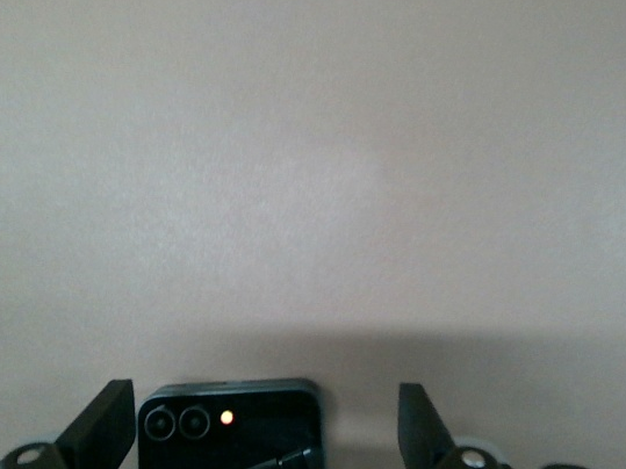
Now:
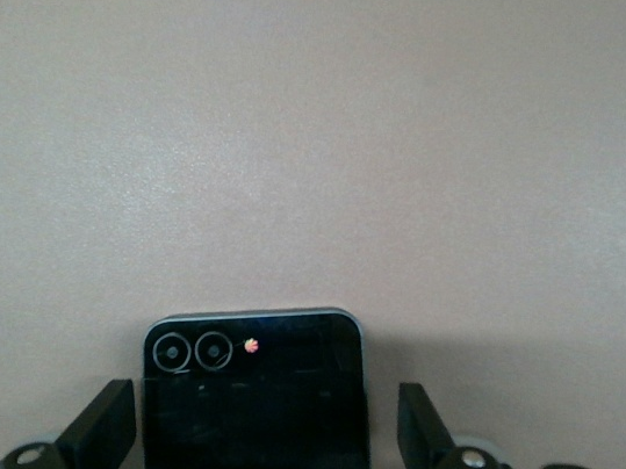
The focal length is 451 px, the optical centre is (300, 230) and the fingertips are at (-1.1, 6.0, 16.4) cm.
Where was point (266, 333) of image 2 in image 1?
[239, 407]
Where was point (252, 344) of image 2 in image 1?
[228, 415]
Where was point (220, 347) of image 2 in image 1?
[199, 419]
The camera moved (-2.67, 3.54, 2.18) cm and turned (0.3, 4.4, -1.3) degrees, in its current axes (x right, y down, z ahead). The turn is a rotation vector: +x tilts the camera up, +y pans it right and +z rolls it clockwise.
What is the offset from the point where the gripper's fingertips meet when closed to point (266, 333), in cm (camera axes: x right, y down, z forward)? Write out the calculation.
Same point in image 1: (239, 407)
Lens distortion: small
Corrected for the turn = (239, 407) rotated by (-0.3, -4.4, 1.3) degrees = (199, 410)
Parallax in y = 410 - 333 = 77 px
Pixels from centre = 410 - 230 = 180 px
Depth = (focal length * move down - pixels from centre * move ahead) / parallax = (451 * 3.54 - 180 * 2.18) / 77 = (1596.54 - 392.4) / 77 = 1204.14 / 77 = 15.6 cm
Right of the camera = (x - centre x) * depth / focal length = (266 - 300) * 15.6 / 451 = -1.2 cm
Down from the camera = (y - centre y) * depth / focal length = (333 - 230) * 15.6 / 451 = 3.6 cm
Offset = (right, down, depth) - fingertips = (-1.2, 3.6, 15.6) - (-1.1, 6.0, 16.4) = (-0.1, -2.4, -0.8) cm
Would closing now pinch that exact spot? no
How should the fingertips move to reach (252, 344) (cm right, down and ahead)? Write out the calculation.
Same point in image 1: (228, 415)
Lens distortion: small
Corrected for the turn = (228, 415) rotated by (-0.3, -4.4, 1.3) degrees = (187, 419)
Parallax in y = 419 - 344 = 75 px
Pixels from centre = 419 - 230 = 189 px
Depth = (focal length * move down - pixels from centre * move ahead) / parallax = (451 * 3.54 - 189 * 2.18) / 75 = (1596.54 - 412.02) / 75 = 1184.52 / 75 = 15.8 cm
Right of the camera = (x - centre x) * depth / focal length = (252 - 300) * 15.8 / 451 = -1.7 cm
Down from the camera = (y - centre y) * depth / focal length = (344 - 230) * 15.8 / 451 = 4.0 cm
Offset = (right, down, depth) - fingertips = (-1.7, 4.0, 15.8) - (-1.1, 6.0, 16.4) = (-0.6, -2.0, -0.6) cm
Would closing now pinch that exact spot? no
